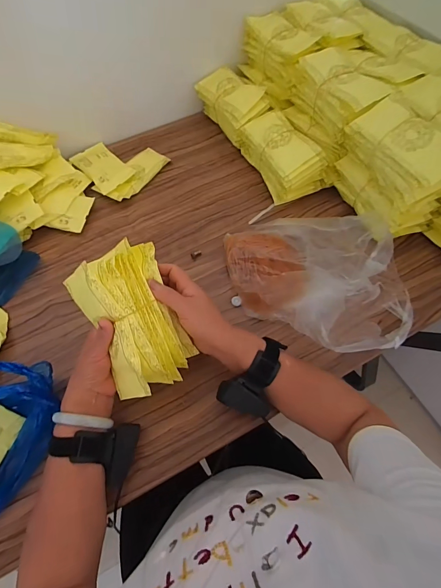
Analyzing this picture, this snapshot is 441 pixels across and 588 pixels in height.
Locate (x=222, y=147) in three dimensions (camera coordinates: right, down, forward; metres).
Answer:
(0.004, -0.340, 0.732)

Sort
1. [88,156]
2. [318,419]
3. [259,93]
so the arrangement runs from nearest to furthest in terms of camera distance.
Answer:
[318,419], [259,93], [88,156]

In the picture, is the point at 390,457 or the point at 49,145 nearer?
the point at 390,457

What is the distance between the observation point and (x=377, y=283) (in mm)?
541

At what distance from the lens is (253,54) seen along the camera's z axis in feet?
2.309

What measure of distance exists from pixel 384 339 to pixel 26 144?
2.556 feet

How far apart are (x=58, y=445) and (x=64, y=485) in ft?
0.148

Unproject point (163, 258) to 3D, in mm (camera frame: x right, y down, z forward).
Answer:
(-107, -67, 592)

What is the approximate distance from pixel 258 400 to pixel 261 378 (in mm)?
33

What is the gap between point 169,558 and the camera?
312 millimetres

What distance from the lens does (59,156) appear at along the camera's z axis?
26.51 inches

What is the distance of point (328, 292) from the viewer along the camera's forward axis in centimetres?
47.4

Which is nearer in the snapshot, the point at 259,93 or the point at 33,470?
the point at 33,470

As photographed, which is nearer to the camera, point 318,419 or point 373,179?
point 318,419

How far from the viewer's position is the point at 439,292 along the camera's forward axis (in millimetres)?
541

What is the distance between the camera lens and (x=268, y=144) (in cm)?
61.4

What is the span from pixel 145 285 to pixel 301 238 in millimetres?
299

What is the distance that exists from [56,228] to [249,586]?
0.619 metres

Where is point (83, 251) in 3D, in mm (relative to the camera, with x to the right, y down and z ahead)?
(-262, -82, 602)

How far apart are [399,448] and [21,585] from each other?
432 millimetres

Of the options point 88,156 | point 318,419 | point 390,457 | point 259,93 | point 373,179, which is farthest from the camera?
point 88,156

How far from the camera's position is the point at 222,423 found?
449 millimetres

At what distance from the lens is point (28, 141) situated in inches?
25.44
